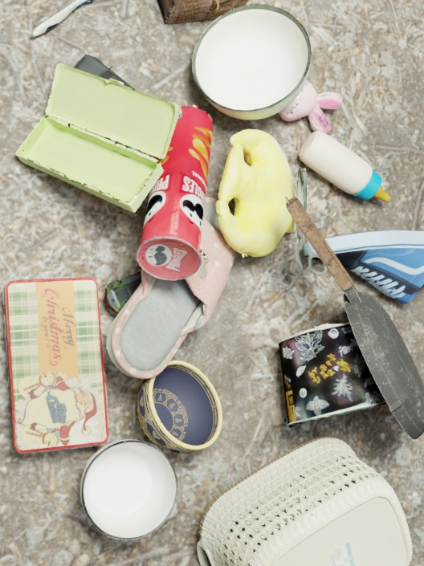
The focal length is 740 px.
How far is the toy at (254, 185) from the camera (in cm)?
95.8
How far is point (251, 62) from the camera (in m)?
0.931
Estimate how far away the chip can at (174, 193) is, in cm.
88.7
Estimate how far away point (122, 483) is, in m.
0.850
